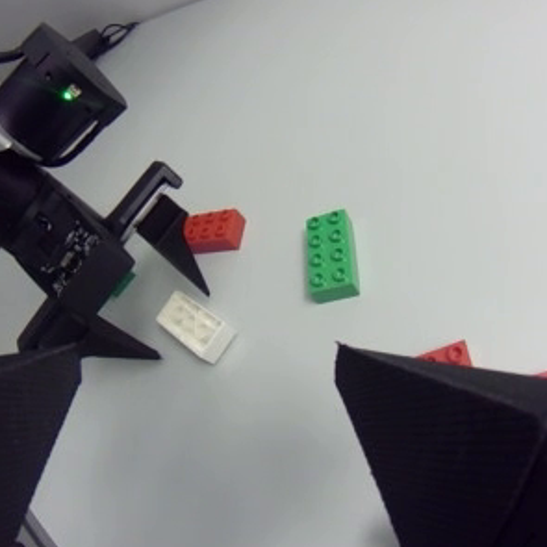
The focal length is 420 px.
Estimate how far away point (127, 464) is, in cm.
31.1
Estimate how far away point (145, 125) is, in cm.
59.9
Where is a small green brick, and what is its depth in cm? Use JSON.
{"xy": [330, 258], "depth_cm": 28.4}
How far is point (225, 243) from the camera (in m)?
0.36
